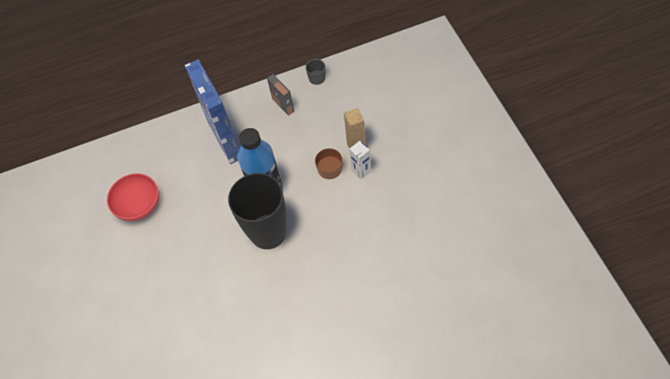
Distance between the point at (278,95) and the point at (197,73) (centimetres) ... 17
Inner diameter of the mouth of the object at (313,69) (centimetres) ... 3
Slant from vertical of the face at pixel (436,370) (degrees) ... 90
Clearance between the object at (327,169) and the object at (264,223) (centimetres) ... 10
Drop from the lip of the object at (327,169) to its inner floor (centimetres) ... 2
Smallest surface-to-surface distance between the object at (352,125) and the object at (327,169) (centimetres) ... 2
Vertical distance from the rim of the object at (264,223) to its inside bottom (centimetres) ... 11
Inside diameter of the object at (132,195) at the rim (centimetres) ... 8
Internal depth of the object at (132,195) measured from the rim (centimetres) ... 3
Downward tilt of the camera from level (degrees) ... 61
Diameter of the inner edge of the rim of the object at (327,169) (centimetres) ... 4
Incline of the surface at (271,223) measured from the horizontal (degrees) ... 88
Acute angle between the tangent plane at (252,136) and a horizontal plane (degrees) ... 0
